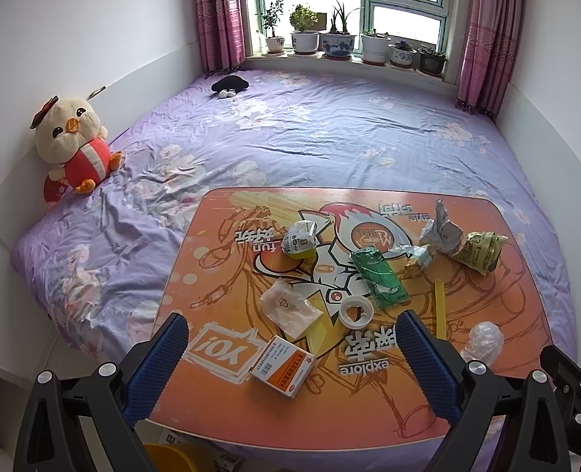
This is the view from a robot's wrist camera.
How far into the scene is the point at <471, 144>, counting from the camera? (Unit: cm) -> 101.6 centimeters
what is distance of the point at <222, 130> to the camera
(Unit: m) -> 1.108 meters
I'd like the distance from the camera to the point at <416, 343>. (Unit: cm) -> 9.0 centimeters
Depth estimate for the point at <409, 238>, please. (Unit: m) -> 0.356 meters
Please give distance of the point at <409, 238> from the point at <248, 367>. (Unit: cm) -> 28.3 centimeters
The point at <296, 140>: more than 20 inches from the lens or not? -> yep
